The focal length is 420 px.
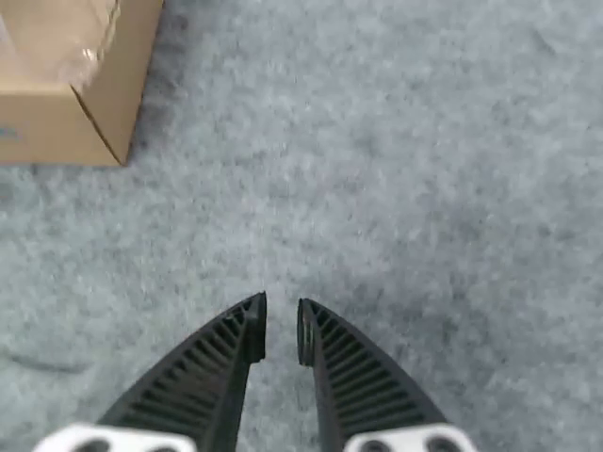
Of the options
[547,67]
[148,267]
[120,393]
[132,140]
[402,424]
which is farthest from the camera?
[547,67]

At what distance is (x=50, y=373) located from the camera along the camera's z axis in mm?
169

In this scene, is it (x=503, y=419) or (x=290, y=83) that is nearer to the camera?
(x=503, y=419)

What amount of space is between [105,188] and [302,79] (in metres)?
0.118

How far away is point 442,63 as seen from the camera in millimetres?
243

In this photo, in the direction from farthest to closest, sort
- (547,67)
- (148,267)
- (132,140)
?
1. (547,67)
2. (132,140)
3. (148,267)

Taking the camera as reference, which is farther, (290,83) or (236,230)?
(290,83)

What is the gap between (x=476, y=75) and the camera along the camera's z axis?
0.789ft

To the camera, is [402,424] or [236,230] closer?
[402,424]

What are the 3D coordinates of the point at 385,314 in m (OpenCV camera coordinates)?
(0.033, 0.039, 0.185)

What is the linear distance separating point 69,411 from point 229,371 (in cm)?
10.7

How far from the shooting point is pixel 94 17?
24.6 centimetres

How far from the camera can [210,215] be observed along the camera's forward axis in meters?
0.201

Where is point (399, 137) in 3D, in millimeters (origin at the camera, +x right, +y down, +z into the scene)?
(46, -47, 222)

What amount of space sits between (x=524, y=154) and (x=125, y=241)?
7.90 inches

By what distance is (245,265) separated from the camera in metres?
0.193

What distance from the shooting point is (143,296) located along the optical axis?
184mm

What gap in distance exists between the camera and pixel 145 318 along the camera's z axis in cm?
18.1

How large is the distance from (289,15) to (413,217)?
14.5cm

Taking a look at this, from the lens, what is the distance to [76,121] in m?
0.172

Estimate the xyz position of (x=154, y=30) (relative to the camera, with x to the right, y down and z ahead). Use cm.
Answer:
(-8.6, -10.8, 23.5)

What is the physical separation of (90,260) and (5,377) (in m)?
0.055

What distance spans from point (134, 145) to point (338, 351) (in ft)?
0.523
